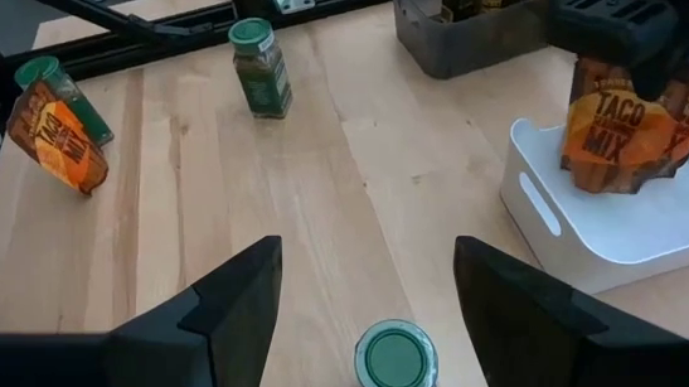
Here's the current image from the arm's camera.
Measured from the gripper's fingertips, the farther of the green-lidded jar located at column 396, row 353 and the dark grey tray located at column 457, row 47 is the dark grey tray.
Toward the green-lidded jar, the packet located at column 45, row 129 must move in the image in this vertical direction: down.
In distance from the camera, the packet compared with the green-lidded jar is farther.
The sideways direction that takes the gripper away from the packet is right.
